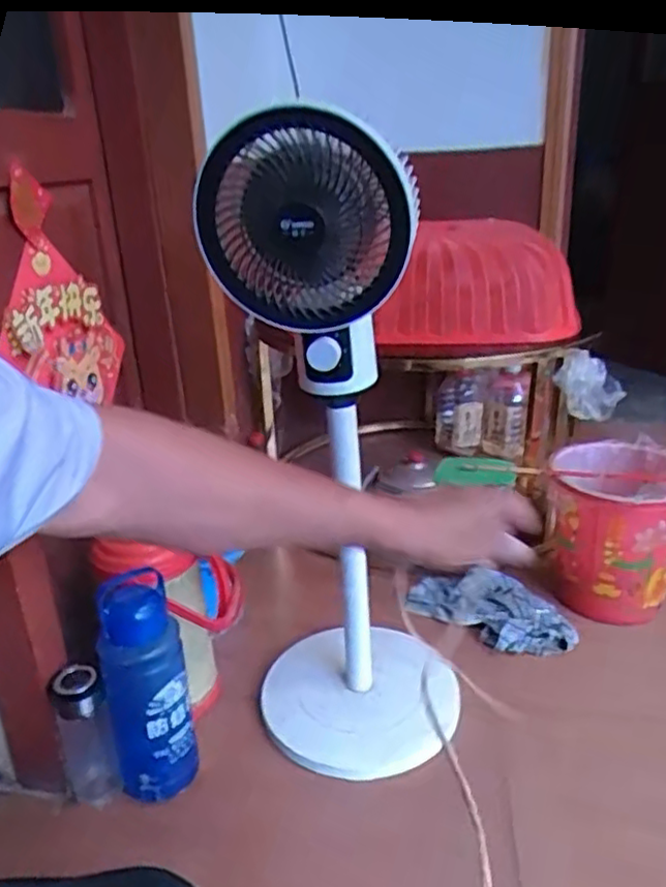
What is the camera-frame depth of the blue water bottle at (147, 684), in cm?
89.7
